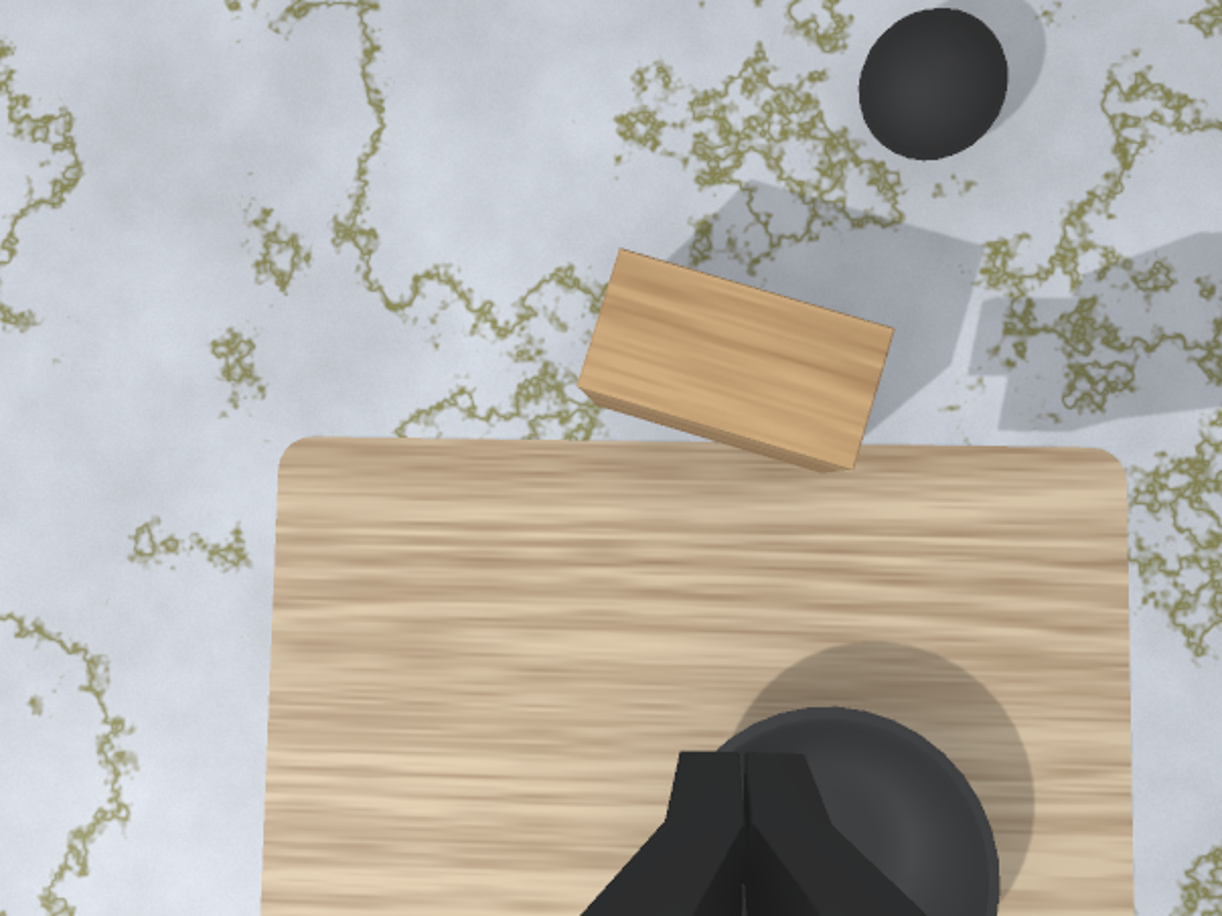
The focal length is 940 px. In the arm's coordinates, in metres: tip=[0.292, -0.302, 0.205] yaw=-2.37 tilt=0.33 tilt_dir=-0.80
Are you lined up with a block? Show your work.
Block: at (734, 363)
Spot straight below the gripper: (713, 653)
Offset right in the image ≈ 0.003 m
Offset up in the image ≈ 0.083 m
Image right, in the arm's axes = (cos(yaw), sin(yaw)) = (cos(-2.37), sin(-2.37)) = (-0.717, -0.697)
Image up, in the arm's axes = (-sin(yaw), cos(yaw)) = (0.697, -0.717)
Move = offset right × image right + offset up × image up = 0.003 × (-0.717, -0.697) + 0.083 × (0.697, -0.717) = (0.056, -0.062) m
Target = tip + move = (0.292, -0.302) + (0.056, -0.062) = (0.348, -0.364) m
Distance to move = √(0.056² + (-0.062)²) = 0.084 m
Lined up (within 0.02 m)? 0.084 ≥ 0.02, so no
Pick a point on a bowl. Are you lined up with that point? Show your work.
Bowl: at (892, 803)
Spot straight below the gripper: (713, 653)
Offset right in the image ≈ 0.054 m
Offset up in the image ≈ -0.043 m
Image right, in the arm's axes = (cos(yaw), sin(yaw)) = (cos(-2.37), sin(-2.37)) = (-0.717, -0.697)
Image up, in the arm's axes = (-sin(yaw), cos(yaw)) = (0.697, -0.717)
Move = offset right × image right + offset up × image up = 0.054 × (-0.717, -0.697) + (-0.043) × (0.697, -0.717) = (-0.069, -0.007) m
Target = tip + move = (0.292, -0.302) + (-0.069, -0.007) = (0.223, -0.309) m
Distance to move = √((-0.069)² + (-0.007)²) = 0.069 m
Lined up (within 0.02 m)? 0.069 ≥ 0.02, so no
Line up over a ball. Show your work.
Ball: at (933, 84)
Spot straight below the gripper: (713, 653)
Offset right in the image ≈ 0.058 m
Offset up in the image ≈ 0.164 m
Image right, in the arm's axes = (cos(yaw), sin(yaw)) = (cos(-2.37), sin(-2.37)) = (-0.717, -0.697)
Image up, in the arm's axes = (-sin(yaw), cos(yaw)) = (0.697, -0.717)
Move = offset right × image right + offset up × image up = 0.058 × (-0.717, -0.697) + 0.164 × (0.697, -0.717) = (0.073, -0.158) m
Target = tip + move = (0.292, -0.302) + (0.073, -0.158) = (0.365, -0.460) m
Distance to move = √(0.073² + (-0.158)²) = 0.174 m
Lined up to begin with (within 0.02 m)? 0.174 ≥ 0.02, so no
